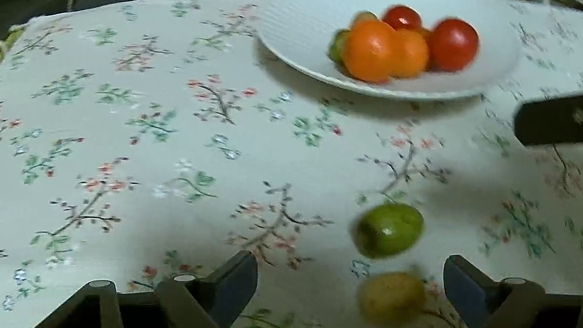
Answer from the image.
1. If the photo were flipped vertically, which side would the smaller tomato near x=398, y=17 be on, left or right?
Right.
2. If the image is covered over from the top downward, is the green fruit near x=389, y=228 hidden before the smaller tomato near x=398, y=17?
No.
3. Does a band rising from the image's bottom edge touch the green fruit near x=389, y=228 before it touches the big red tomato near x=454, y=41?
Yes.
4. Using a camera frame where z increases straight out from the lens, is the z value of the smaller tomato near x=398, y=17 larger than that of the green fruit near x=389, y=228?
Yes.
